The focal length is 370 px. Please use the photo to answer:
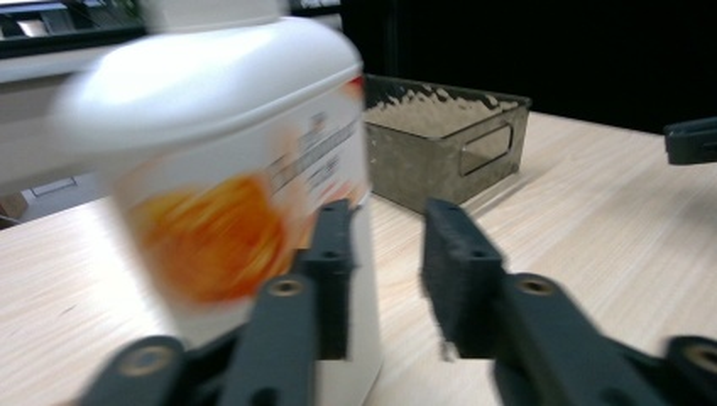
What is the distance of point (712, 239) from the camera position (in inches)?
11.20

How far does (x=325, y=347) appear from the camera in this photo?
0.079m

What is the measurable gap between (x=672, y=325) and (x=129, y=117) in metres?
0.293

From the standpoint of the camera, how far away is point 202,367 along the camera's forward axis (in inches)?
2.48

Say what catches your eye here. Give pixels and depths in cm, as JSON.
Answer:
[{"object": "bin", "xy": [440, 144], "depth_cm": 29.7}, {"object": "bottle", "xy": [229, 170], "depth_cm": 8.9}]

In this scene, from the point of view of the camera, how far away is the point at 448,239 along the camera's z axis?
0.276 ft

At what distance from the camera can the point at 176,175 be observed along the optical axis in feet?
0.276

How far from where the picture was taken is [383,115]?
522mm

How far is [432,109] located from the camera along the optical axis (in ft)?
1.507

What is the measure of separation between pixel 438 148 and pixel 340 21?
1.187 metres

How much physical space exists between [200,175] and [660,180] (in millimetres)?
445

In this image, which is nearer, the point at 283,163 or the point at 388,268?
the point at 283,163

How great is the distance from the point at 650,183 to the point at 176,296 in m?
0.434

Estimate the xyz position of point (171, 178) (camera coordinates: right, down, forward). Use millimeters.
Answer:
(-43, -6, 84)

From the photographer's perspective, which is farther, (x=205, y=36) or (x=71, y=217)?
(x=71, y=217)

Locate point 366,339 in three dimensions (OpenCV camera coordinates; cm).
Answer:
(0.4, 6.8, 18.3)

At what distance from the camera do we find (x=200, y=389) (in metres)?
0.061

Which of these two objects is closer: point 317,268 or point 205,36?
point 317,268
